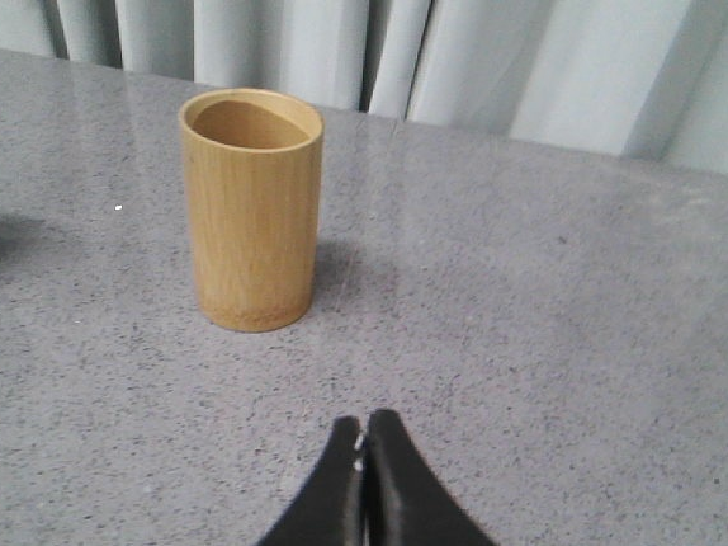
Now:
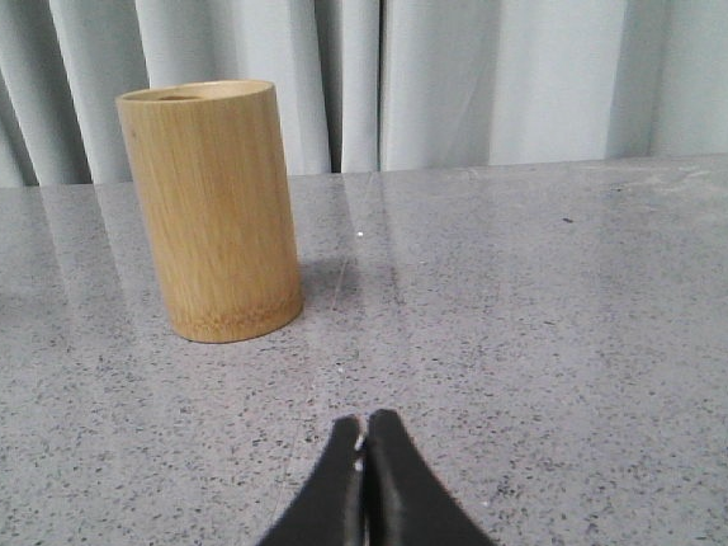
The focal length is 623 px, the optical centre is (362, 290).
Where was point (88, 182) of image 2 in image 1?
[118, 64]
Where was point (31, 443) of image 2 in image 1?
[78, 413]
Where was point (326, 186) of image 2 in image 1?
[351, 131]
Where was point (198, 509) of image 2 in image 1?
[209, 510]
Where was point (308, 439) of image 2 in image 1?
[299, 458]
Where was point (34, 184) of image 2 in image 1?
[65, 57]
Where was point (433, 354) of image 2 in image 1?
[411, 385]
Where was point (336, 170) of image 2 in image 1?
[364, 108]
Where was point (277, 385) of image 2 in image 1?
[280, 392]
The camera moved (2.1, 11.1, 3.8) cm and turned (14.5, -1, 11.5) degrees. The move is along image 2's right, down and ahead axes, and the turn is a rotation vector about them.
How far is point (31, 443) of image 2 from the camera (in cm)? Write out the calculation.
Match in image 1: (78, 413)
Lens distortion: small
With the camera's turn undone = (78, 413) rotated by (-14.5, 1, -11.5) degrees = (113, 648)
Shift in y = 648 - 443 = 205 px
Pixels from centre = 648 - 290 = 358 px
Depth = (focal length * move down - pixels from centre * move ahead) / shift = (623 * 11.1 - 358 * 3.8) / 205 = (6915.3 - 1360.4) / 205 = 5554.9 / 205 = 27.1 cm
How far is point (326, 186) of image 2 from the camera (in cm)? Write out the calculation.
Match in image 1: (351, 131)
Lens distortion: small
With the camera's turn undone = (351, 131) rotated by (-14.5, 1, -11.5) degrees = (347, 295)
Shift in y = 295 - 186 = 109 px
Pixels from centre = 295 - 290 = 5 px
Depth = (focal length * move down - pixels from centre * move ahead) / shift = (623 * 11.1 - 5 * 3.8) / 109 = (6915.3 - 19) / 109 = 6896.3 / 109 = 63.3 cm
